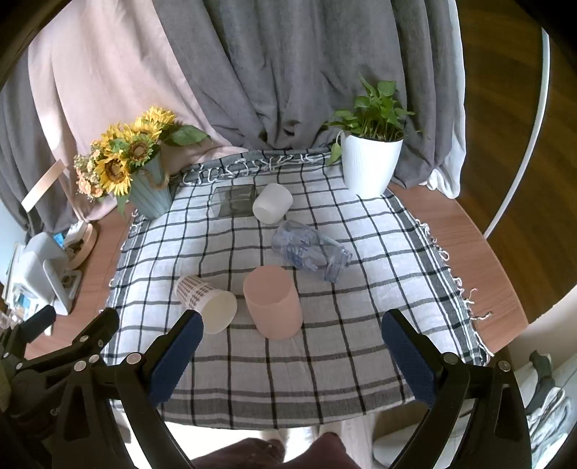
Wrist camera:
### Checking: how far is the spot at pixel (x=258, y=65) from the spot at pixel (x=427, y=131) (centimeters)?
41.4 centimeters

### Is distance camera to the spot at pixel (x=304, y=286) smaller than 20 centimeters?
Nope

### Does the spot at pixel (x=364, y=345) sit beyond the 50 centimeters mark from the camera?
Nope

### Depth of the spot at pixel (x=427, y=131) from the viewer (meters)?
0.386 meters

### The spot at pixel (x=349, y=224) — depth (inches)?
17.5 inches

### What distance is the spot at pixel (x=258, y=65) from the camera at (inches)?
14.8 inches

